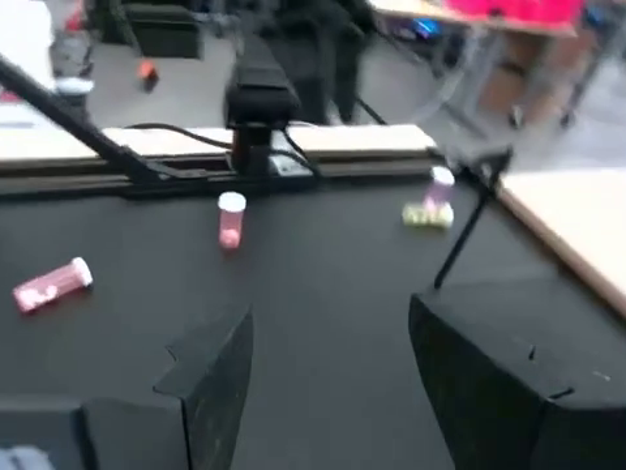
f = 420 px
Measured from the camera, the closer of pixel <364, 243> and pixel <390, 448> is pixel <390, 448>.
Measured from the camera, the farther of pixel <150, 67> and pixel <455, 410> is pixel <150, 67>.
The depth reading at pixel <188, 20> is 328.0 centimetres.
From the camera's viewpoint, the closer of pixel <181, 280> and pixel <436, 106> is pixel <181, 280>.
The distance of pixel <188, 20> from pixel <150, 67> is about 63.6 centimetres.
